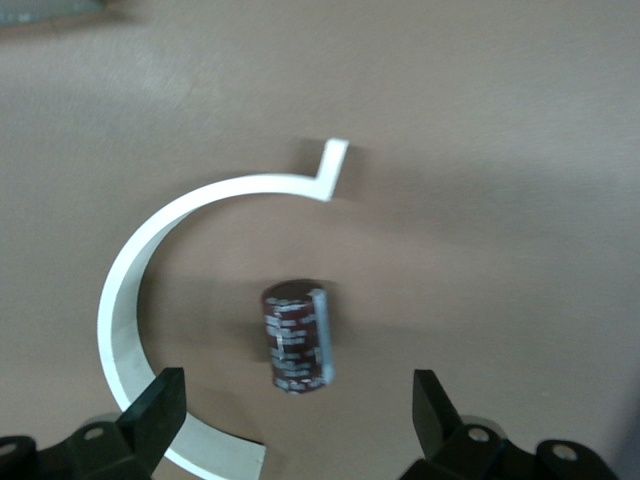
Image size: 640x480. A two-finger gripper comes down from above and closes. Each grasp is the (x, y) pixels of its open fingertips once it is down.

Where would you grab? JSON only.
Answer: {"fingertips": [[142, 199], [193, 243]]}

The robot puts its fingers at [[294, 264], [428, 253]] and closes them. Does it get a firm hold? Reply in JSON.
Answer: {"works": false, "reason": "slips"}

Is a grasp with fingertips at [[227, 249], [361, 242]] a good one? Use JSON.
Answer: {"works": false, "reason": "misses"}

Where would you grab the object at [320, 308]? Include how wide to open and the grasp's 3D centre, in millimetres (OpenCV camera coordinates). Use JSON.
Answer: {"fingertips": [[250, 331], [351, 322]], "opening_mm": 51, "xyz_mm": [-11, 42, 194]}

